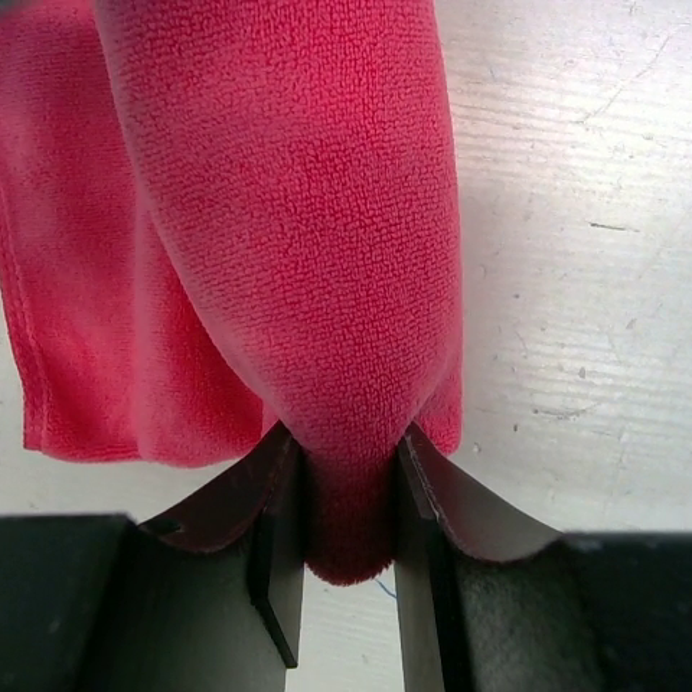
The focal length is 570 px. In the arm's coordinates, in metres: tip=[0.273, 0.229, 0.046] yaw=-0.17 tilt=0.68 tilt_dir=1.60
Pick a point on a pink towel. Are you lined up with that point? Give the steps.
Pink towel: pixel (214, 180)
Where the gripper would land if lowered straight down: (349, 423)
Error right in the image ≈ -0.021 m
Error up in the image ≈ 0.058 m
Image right, in the arm's axes = (cos(yaw), sin(yaw)) = (cos(-0.17), sin(-0.17)) = (0.986, -0.169)
Image up, in the arm's axes = (-sin(yaw), cos(yaw)) = (0.169, 0.986)
Move = error right × image right + error up × image up = -0.021 × (0.986, -0.169) + 0.058 × (0.169, 0.986) = (-0.011, 0.061) m
New position = tip + move = (0.273, 0.229) + (-0.011, 0.061) = (0.262, 0.290) m
Distance to move = √((-0.011)² + 0.061²) = 0.062 m
Lined up (within 0.02 m)? 0.062 ≥ 0.02, so no
